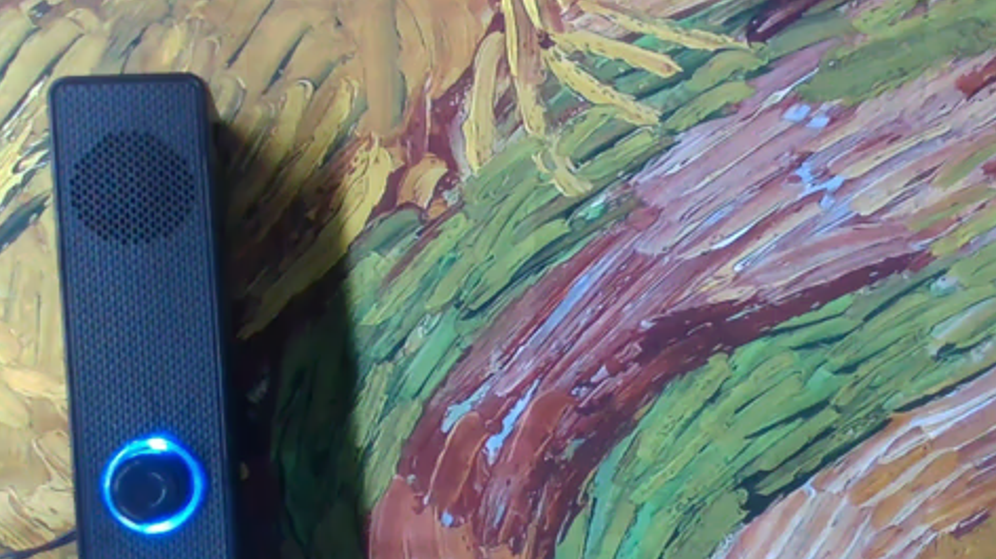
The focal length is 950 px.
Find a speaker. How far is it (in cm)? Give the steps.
Pixel: (140, 214)
Endpoints: (69, 394), (227, 383)
Apparent span = √((227 - 69)² + (394 - 383)²) = 158 px
True span ≈ 5.8 cm
Depth = focal length · true span / apparent span = 950 · 5.8 / 158 = 34.9 cm
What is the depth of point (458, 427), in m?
0.42
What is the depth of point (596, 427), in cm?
42.6
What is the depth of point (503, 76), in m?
0.42
